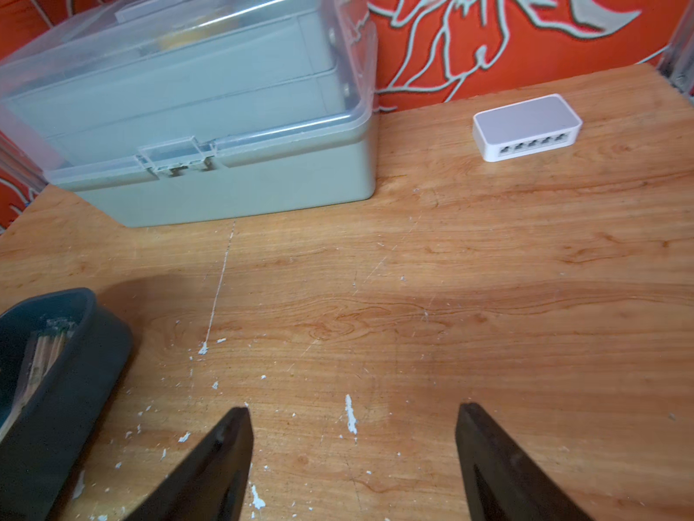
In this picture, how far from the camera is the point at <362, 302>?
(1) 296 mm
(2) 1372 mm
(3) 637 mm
1
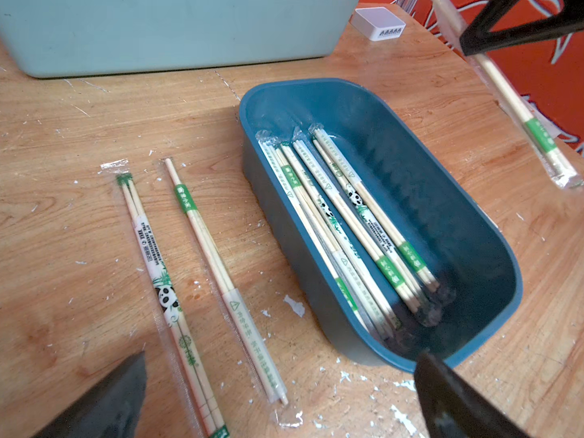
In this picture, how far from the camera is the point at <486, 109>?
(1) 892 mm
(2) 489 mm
2
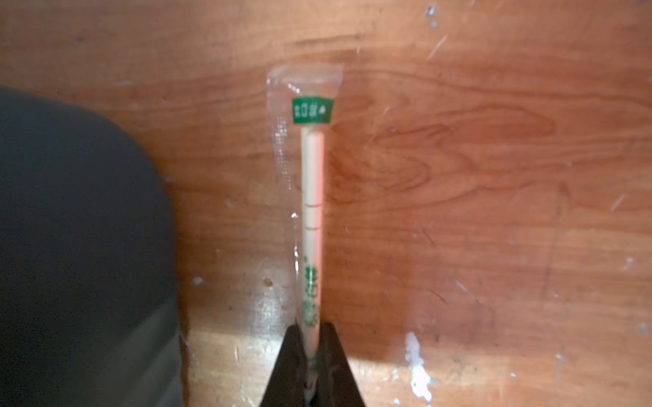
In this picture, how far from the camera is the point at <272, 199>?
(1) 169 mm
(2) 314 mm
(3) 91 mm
3
